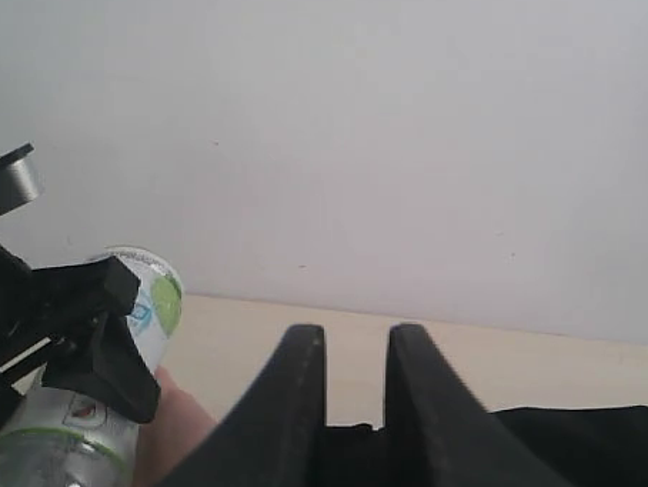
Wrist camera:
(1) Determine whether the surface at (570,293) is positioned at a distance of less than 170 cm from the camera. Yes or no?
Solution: yes
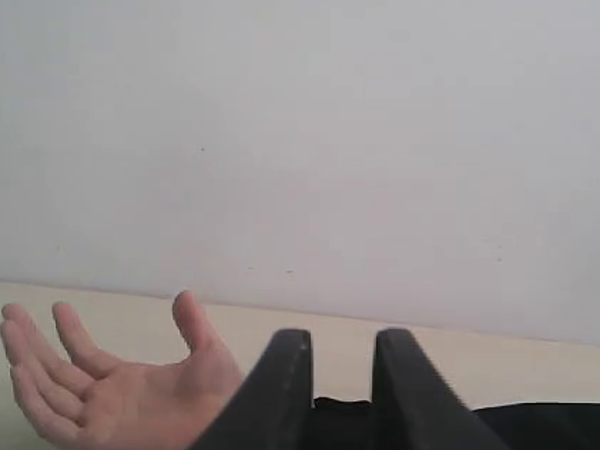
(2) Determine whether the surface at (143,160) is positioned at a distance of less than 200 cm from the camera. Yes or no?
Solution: yes
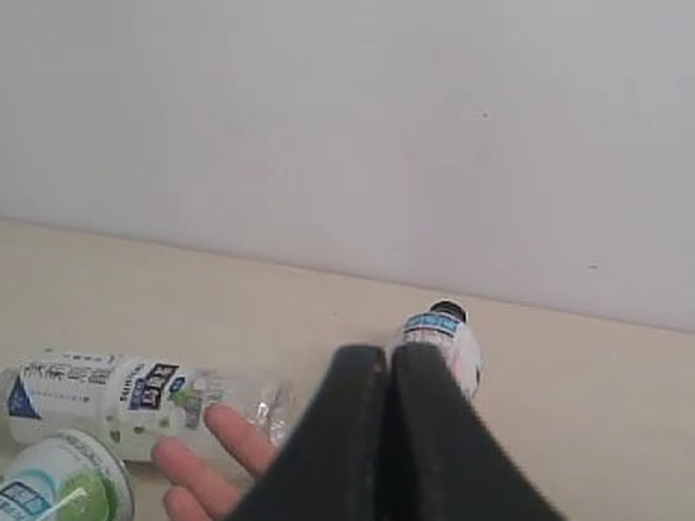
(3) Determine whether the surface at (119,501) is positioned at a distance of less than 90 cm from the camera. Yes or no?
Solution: yes
